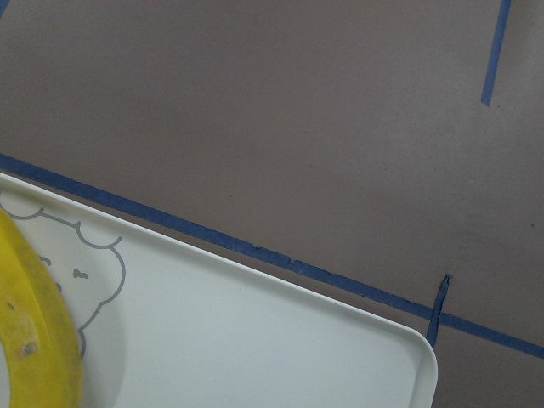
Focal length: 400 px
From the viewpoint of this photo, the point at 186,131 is 30.4 cm away.
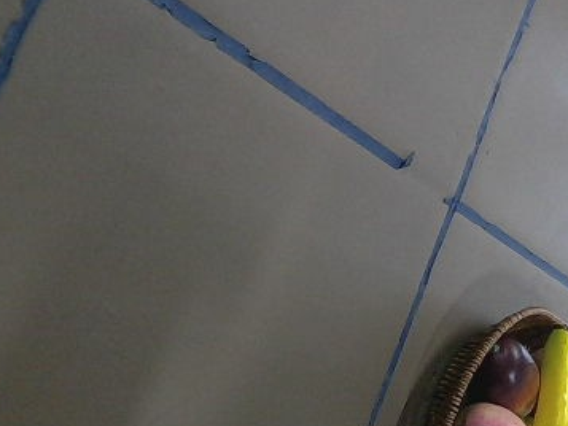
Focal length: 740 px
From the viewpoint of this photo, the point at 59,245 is 38.7 cm away.
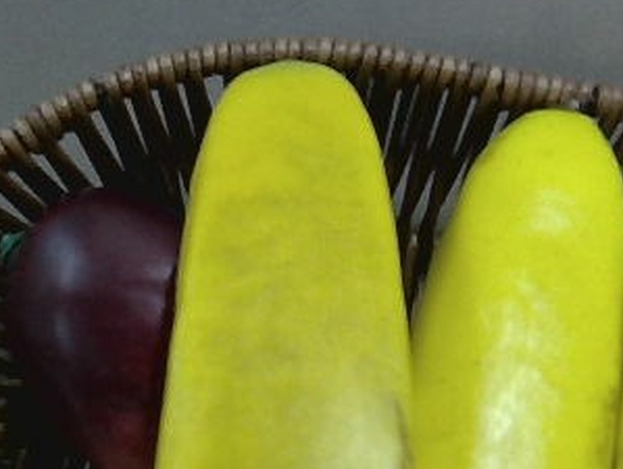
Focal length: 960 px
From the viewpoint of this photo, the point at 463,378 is 17.1 cm away.
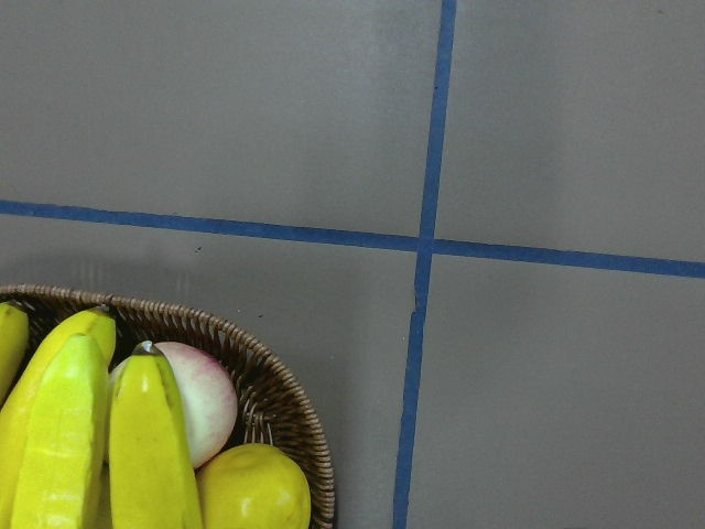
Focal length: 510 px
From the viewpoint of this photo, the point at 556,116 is 34.2 cm away.
